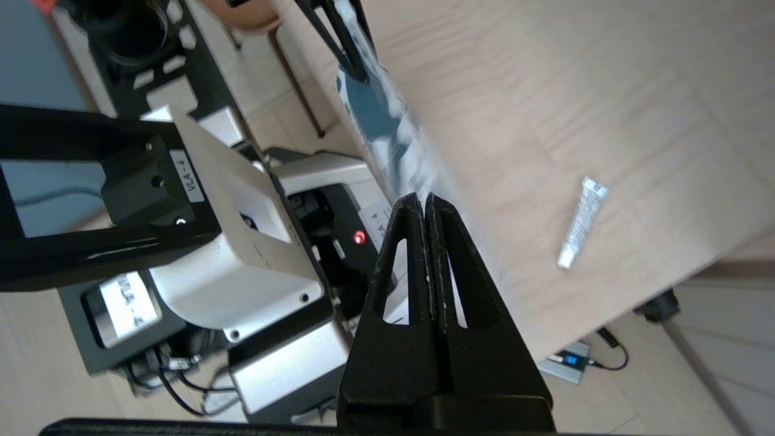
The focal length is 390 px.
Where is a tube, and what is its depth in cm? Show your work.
Location: (596, 191)
Edge pixels: (558, 266), (597, 183)
Size in the image = √((597 − 558)² + (266 − 183)²) = 92 px
Actual size ≈ 7.3 cm
Distance from the camera = focal length × actual size ÷ size in the image = 390 × 7.3 ÷ 92 = 30.9 cm
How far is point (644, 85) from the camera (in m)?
0.328
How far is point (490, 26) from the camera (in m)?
0.348
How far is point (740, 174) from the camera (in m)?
0.309
